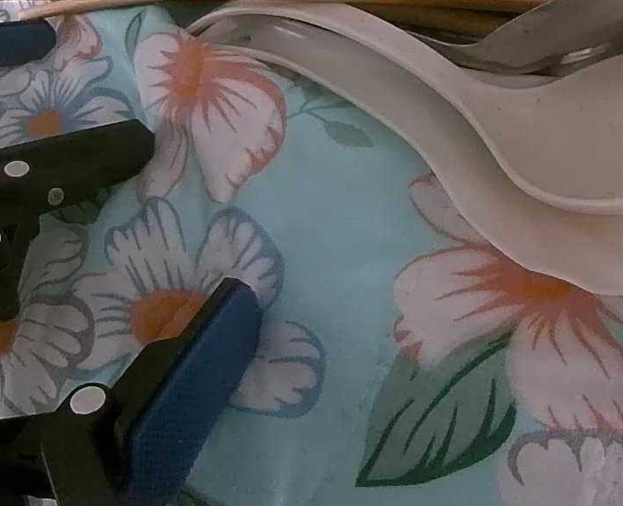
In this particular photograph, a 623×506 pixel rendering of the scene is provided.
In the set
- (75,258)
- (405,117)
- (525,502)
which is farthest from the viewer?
(75,258)

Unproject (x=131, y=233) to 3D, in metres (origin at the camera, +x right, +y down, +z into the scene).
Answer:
(-0.042, -0.003, 0.120)

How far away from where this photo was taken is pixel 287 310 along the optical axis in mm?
103

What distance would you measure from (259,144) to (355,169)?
0.076ft

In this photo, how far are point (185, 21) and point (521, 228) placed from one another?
117mm

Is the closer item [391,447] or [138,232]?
[391,447]

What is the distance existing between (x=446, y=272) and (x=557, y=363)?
25mm

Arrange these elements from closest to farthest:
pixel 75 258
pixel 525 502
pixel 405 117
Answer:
pixel 525 502 → pixel 405 117 → pixel 75 258

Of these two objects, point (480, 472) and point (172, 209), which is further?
point (172, 209)

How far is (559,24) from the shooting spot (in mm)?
94

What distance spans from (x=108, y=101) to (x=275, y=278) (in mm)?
81

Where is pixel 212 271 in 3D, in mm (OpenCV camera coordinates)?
(-21, 4, 110)

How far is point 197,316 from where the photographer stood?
0.317ft

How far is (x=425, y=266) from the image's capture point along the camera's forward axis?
96mm

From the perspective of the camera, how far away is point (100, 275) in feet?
0.39

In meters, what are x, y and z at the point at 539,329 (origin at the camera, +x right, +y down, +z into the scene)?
(0.038, 0.014, 0.086)

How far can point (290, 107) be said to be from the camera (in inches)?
4.58

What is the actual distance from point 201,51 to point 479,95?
0.237 feet

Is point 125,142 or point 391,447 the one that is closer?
point 391,447

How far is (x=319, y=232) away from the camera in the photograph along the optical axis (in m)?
0.10

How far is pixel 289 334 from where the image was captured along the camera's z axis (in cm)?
9.9

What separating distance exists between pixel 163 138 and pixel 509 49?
8.5cm

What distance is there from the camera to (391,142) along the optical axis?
0.351ft
